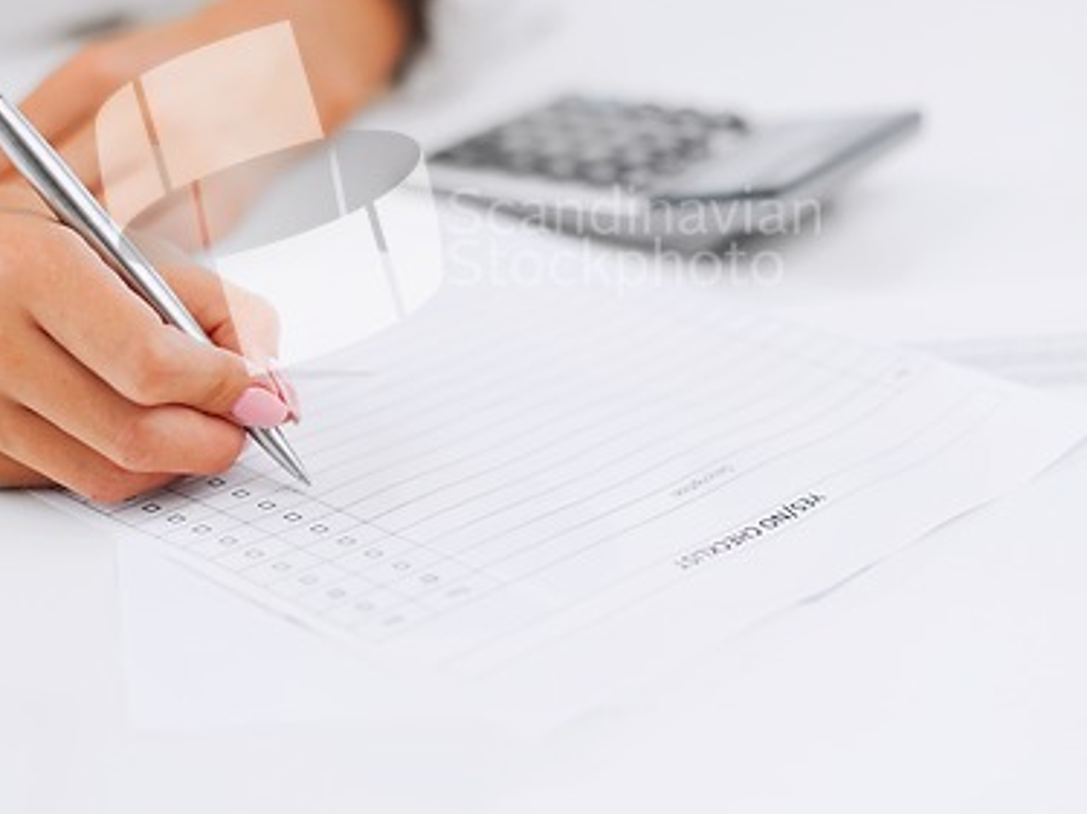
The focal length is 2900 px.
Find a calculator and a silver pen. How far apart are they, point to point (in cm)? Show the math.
Calculator: pixel (662, 166), depth: about 93.0 cm
Silver pen: pixel (97, 227), depth: about 76.4 cm
Offset across the image: about 16.2 cm
Depth offset = 93.0 - 76.4 = 16.6 cm
Distance = sqrt(offset across the image^2 + depth offset^2) = sqrt(16.2^2 + 16.6^2) = 23.2 cm
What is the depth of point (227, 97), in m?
0.86
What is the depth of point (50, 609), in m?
0.74
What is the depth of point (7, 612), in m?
0.74
